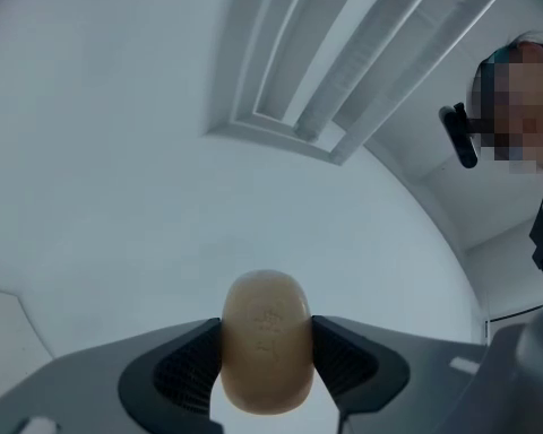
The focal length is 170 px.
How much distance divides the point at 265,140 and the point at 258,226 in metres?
0.447

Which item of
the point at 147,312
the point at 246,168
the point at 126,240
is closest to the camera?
the point at 147,312

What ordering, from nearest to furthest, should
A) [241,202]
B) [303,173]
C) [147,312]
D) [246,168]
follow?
[147,312], [241,202], [246,168], [303,173]

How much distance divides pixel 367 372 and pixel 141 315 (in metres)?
0.437

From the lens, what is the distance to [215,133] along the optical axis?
26.25 inches

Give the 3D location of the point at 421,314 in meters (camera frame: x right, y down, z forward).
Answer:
(0.694, 0.426, 0.552)

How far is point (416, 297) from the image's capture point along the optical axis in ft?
1.939

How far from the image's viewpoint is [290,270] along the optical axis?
1.530ft

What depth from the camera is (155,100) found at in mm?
358

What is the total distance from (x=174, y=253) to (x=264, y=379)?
0.396 meters

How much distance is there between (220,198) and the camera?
0.512 m

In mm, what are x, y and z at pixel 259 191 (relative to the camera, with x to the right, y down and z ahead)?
(-40, -87, 578)

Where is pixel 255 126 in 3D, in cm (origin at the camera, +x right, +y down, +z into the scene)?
(-7.8, -44.4, 79.1)

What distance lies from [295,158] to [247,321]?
0.755 metres

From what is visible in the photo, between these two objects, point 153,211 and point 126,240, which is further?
point 153,211

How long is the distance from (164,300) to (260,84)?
92.6cm

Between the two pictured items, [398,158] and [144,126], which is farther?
[398,158]

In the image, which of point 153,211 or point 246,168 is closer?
point 153,211

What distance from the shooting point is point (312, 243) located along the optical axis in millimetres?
541

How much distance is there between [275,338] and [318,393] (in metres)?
0.477

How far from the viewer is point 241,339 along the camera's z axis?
0.076 meters

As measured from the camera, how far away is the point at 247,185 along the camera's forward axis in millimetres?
574

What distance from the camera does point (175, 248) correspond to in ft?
1.287
